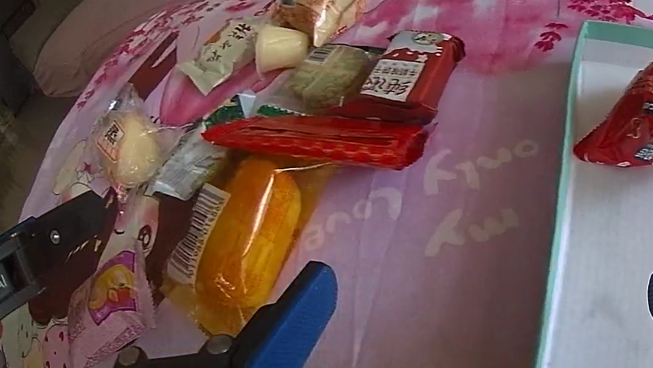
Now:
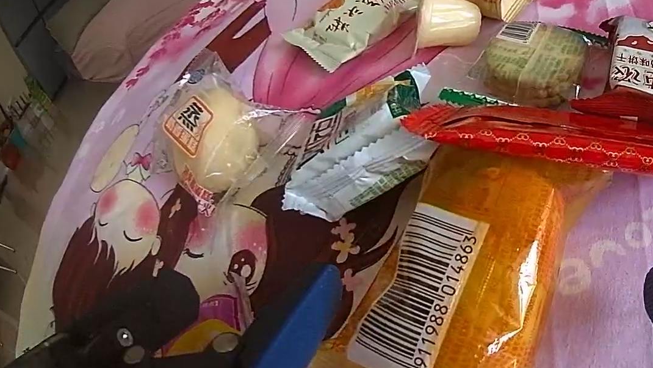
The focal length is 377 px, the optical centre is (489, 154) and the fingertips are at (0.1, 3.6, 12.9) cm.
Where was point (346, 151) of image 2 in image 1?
[182, 153]
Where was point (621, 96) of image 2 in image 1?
[362, 102]
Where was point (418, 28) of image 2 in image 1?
[257, 58]
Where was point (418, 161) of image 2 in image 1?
[221, 158]
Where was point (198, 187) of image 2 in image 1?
[117, 183]
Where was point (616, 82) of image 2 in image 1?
[362, 91]
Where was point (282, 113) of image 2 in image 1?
[176, 128]
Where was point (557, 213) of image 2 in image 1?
[289, 190]
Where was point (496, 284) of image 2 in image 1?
[230, 232]
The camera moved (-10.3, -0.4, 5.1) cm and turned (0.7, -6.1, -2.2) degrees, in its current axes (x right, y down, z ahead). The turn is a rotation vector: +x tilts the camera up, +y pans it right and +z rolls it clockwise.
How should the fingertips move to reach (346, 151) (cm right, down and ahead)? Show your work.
Same point in image 1: (182, 153)
Lens distortion: too large to triangulate
Estimated depth ~ 12.5 cm
Right of the camera ~ -5.0 cm
Down from the camera ~ -0.1 cm
Offset = (right, down, depth) - fingertips = (-5.0, -0.1, 12.5) - (0.1, 3.6, 12.9) = (-5.1, -3.7, -0.4) cm
Between the fingers? no
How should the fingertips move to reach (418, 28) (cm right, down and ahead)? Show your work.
Same point in image 1: (257, 58)
Lens distortion: too large to triangulate
Estimated depth ~ 19.8 cm
Right of the camera ~ -3.9 cm
Down from the camera ~ -7.0 cm
Offset = (right, down, depth) - fingertips = (-3.9, -7.0, 19.8) - (0.1, 3.6, 12.9) = (-4.0, -10.6, 6.9) cm
Between the fingers? no
